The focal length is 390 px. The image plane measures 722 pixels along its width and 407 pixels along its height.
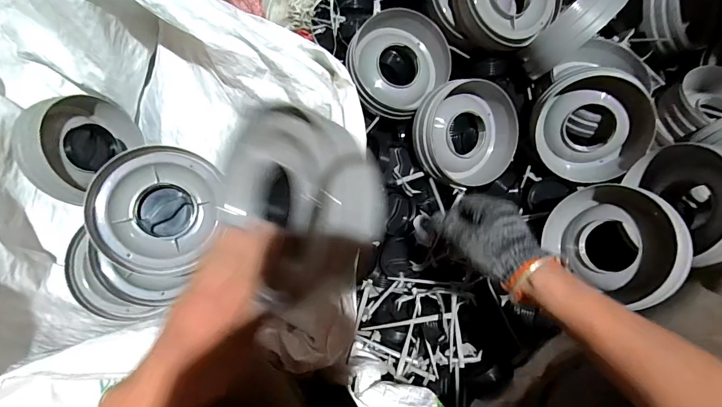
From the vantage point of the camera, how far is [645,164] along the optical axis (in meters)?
0.541

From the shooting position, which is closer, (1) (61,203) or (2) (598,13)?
(2) (598,13)

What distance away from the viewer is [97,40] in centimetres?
55.3

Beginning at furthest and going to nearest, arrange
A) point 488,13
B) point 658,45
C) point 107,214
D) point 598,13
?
point 658,45, point 488,13, point 598,13, point 107,214

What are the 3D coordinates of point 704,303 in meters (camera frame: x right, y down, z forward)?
(0.406, 0.118, 0.444)

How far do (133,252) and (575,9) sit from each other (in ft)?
2.170

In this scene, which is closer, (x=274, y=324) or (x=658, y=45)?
(x=274, y=324)

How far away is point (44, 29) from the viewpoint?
597 mm

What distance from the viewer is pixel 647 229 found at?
46.0 centimetres

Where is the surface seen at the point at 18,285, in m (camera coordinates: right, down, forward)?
(-0.439, 0.106, 0.526)

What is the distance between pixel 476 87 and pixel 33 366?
25.88 inches

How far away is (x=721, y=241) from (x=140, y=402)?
23.30 inches

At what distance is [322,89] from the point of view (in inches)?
18.40

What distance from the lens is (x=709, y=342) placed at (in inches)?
14.13

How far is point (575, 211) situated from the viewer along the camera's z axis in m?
0.545

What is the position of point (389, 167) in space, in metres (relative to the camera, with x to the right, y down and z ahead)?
(0.046, -0.056, 0.613)

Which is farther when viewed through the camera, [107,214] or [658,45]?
[658,45]

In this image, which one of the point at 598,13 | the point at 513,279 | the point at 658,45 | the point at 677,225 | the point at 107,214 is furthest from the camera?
the point at 658,45

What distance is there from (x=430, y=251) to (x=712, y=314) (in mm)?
340

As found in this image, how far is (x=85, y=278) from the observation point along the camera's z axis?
57.1 centimetres

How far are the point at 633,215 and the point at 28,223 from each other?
816 millimetres

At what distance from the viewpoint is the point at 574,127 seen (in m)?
0.625

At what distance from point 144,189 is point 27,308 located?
0.216 meters
